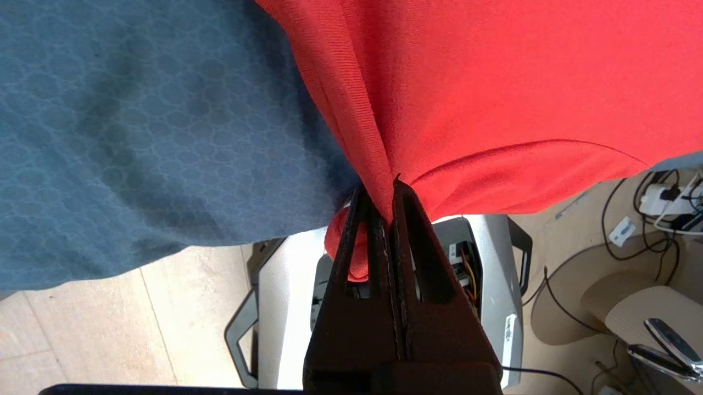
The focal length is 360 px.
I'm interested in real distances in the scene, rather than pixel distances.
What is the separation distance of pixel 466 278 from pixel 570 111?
0.602 meters

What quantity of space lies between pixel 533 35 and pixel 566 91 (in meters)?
0.038

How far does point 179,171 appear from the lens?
12.9cm

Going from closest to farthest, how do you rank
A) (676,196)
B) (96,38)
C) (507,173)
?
1. (96,38)
2. (507,173)
3. (676,196)

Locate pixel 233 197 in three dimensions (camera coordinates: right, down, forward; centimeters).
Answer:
(-4.8, -0.2, 14.8)

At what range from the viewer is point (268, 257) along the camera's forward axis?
1.728 feet

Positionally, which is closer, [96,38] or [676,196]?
[96,38]

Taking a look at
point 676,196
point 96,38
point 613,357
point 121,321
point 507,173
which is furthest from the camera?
point 613,357

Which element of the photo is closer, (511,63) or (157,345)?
(511,63)

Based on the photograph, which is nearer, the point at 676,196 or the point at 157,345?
the point at 157,345

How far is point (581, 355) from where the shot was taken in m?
1.279

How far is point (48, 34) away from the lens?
3.63 inches

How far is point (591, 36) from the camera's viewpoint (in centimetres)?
14.8

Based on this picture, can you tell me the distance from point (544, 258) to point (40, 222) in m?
1.158

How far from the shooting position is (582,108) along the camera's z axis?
0.558 ft

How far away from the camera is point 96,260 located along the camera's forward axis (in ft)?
0.472

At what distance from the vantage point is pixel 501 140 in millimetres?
164

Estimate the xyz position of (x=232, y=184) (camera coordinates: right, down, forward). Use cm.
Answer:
(-4.7, -0.7, 14.2)

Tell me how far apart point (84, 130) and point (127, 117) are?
0.041ft

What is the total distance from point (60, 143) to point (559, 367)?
60.85 inches

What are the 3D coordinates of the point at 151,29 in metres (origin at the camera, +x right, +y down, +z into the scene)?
(-0.055, -0.048, 0.099)

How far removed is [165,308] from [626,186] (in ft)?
4.108

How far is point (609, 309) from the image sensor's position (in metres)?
1.101
